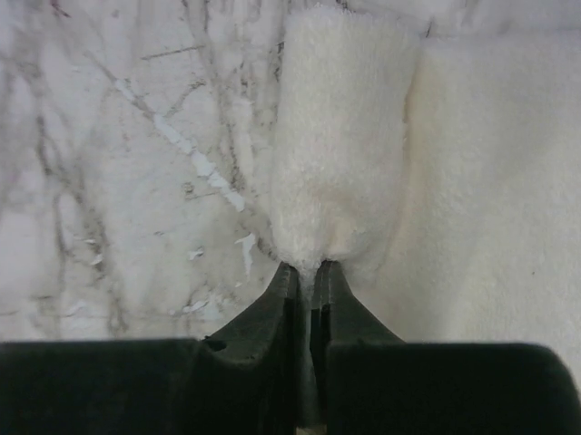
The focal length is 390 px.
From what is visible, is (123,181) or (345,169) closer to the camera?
(345,169)

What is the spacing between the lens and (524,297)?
142 mm

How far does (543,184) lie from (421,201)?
0.151 feet

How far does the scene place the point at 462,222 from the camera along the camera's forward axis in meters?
0.148

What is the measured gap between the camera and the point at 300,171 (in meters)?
0.132

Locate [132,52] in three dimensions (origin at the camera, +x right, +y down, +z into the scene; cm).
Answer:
(-7.6, -8.0, 19.8)

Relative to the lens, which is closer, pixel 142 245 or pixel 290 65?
pixel 290 65

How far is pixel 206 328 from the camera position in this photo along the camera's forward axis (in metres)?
0.184

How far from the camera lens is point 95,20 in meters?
0.203

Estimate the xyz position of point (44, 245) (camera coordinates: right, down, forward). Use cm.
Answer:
(-12.1, 1.4, 20.7)

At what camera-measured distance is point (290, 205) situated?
134 millimetres

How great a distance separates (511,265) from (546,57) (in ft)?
0.266

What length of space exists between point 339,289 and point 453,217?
6.7 centimetres

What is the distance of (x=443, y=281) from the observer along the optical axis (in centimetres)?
15.1

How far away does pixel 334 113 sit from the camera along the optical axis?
13.3 cm

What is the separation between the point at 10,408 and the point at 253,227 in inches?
5.78

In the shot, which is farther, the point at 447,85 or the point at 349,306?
the point at 447,85

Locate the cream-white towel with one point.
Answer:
(534, 181)
